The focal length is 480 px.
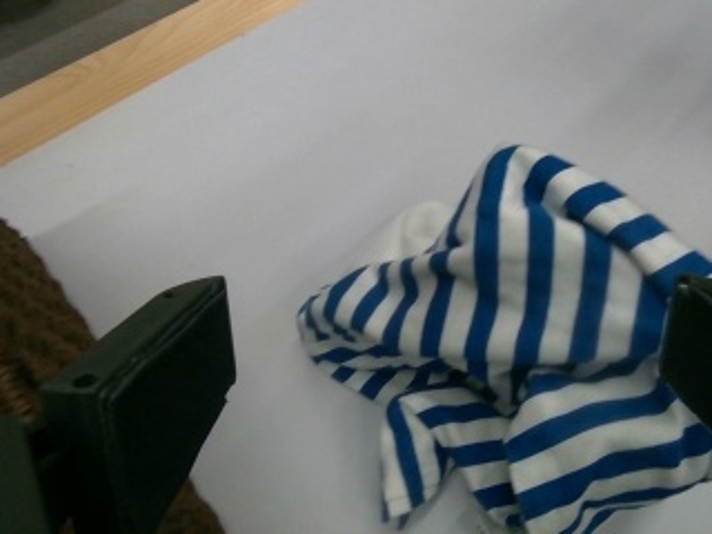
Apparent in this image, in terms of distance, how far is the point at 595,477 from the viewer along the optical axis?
0.580ft

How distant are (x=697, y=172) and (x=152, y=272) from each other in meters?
0.371

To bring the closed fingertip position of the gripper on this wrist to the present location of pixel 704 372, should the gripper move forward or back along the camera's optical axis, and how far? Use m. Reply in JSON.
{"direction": "back", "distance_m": 0.035}

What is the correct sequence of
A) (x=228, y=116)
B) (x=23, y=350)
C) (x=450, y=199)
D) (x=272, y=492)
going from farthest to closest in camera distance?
(x=228, y=116) > (x=450, y=199) > (x=272, y=492) > (x=23, y=350)

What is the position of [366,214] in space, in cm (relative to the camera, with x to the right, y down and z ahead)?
(0.7, -3.4, 31.7)

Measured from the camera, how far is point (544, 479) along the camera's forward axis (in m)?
0.182

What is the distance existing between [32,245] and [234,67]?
0.194 meters

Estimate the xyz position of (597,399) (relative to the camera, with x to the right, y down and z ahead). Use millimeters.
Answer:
(93, 51, 179)

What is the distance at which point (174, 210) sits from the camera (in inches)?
12.87

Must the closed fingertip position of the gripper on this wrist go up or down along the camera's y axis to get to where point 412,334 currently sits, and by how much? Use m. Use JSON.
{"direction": "down", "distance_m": 0.023}

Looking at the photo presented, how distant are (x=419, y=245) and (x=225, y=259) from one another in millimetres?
120

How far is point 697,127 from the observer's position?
0.340 metres

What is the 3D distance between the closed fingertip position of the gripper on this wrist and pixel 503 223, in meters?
0.086

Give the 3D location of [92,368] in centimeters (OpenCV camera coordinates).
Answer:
(-3.5, 1.3, 6.7)

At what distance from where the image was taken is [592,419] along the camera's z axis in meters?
0.177

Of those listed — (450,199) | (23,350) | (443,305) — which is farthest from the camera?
(450,199)

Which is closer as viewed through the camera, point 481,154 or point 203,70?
point 481,154

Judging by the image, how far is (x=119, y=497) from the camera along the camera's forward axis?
6.4 centimetres

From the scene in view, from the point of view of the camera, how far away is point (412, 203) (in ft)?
1.050

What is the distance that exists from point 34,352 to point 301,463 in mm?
128

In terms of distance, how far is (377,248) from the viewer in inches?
11.98

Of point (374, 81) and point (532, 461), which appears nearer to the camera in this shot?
point (532, 461)

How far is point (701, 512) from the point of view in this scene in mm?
222

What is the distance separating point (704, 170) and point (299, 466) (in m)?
0.331

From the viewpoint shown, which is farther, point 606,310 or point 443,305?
point 443,305

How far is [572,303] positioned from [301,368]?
0.151 m

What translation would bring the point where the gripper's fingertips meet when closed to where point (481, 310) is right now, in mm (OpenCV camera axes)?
(33, 10, 84)
